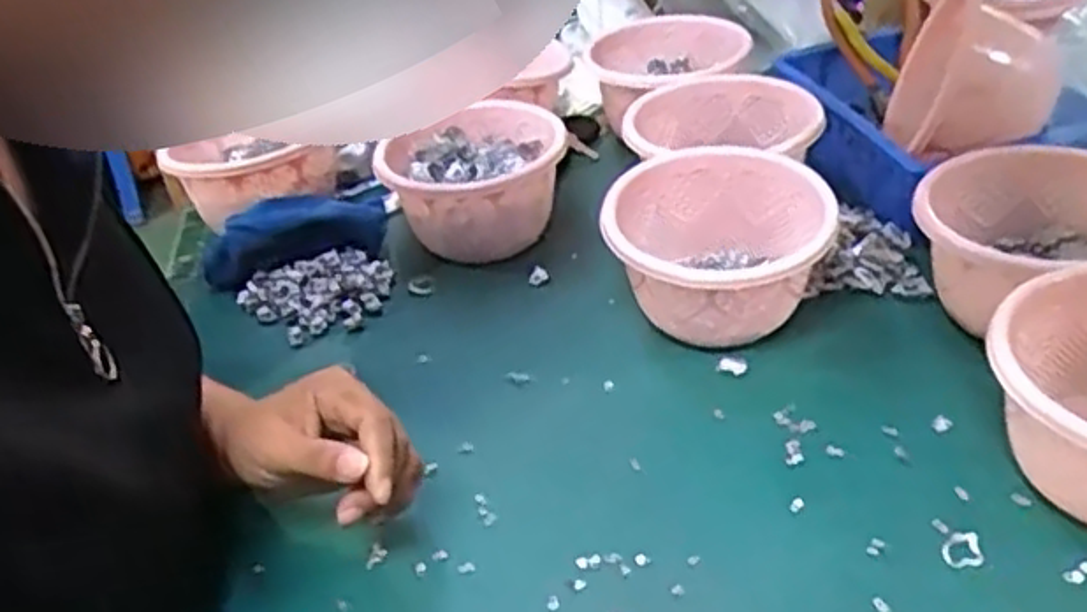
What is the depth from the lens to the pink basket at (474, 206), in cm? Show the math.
Opposite edges: (374, 150), (567, 150)
Physical span across the view ~ 15.6 cm
Apparent span = 567 - 374 = 193 px
Focal length ~ 1000 px
Depth = focal length * physical span / apparent span = 1000 * 15.6 / 193 = 80.8 cm
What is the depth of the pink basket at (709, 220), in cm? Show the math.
Opposite edges: (599, 231), (838, 231)
Physical span across the view ~ 16.3 cm
Apparent span = 838 - 599 = 239 px
Depth = focal length * physical span / apparent span = 1000 * 16.3 / 239 = 68.2 cm
